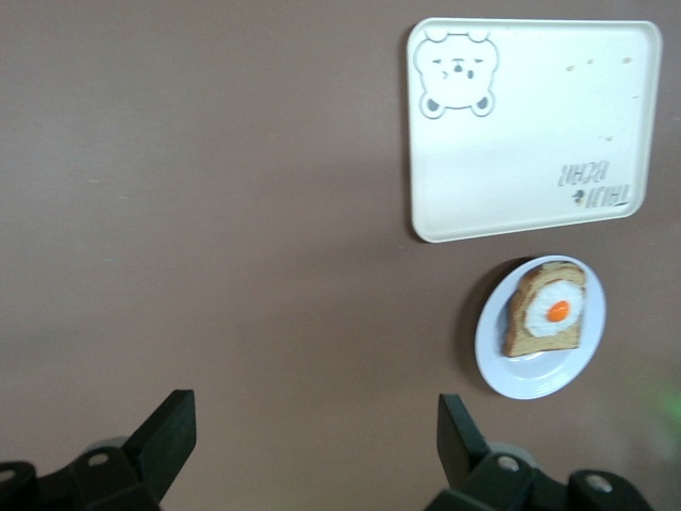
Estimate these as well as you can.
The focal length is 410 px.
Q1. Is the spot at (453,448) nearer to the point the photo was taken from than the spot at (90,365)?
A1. Yes.

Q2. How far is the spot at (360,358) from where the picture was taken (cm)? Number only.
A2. 55.8

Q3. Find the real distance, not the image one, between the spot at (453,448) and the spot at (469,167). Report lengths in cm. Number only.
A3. 46.6

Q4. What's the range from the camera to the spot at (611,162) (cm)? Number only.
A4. 59.7

